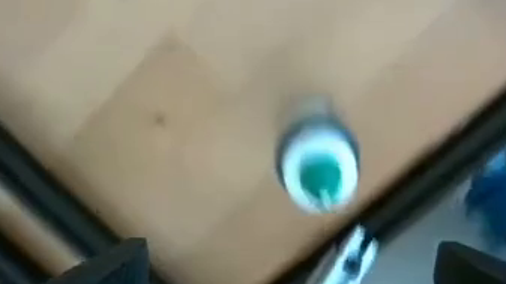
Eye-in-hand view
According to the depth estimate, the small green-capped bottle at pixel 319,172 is eighteen centimetres from the camera.
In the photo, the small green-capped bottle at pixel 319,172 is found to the right of the gripper.
